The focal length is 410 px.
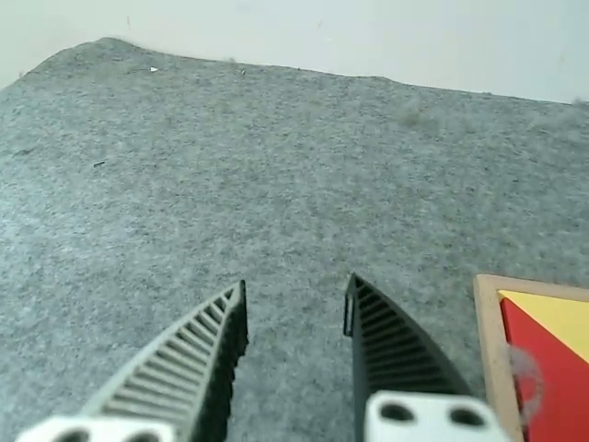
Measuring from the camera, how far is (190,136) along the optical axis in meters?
0.362

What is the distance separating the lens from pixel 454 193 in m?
0.302

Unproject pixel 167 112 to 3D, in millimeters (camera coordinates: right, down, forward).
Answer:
(-117, -102, 391)

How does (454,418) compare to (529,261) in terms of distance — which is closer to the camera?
(454,418)

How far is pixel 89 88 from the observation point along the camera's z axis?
1.397 ft

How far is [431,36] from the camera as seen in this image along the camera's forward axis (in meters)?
0.403

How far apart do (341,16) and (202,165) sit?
0.706 feet

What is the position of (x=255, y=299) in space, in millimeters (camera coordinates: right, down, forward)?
(-22, 45, 240)

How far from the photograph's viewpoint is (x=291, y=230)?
27.9 centimetres

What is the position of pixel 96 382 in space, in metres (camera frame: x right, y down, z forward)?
(-0.098, 0.080, 0.208)

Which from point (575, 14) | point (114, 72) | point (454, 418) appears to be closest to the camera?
point (454, 418)

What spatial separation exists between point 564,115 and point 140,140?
37.5 centimetres

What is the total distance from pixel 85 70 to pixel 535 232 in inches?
18.07

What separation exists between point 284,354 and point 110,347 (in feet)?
0.303

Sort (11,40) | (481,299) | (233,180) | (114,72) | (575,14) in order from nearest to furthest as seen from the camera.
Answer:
(481,299), (233,180), (575,14), (114,72), (11,40)

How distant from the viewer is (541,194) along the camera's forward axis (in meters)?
0.299

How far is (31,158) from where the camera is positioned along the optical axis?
34.0 cm

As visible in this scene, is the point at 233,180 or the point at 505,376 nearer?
the point at 505,376

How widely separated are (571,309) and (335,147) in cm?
20.1

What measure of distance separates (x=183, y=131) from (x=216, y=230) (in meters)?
0.132

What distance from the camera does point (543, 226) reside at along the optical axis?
0.277 meters

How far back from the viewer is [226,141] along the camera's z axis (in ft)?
1.170

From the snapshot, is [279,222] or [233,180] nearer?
[279,222]
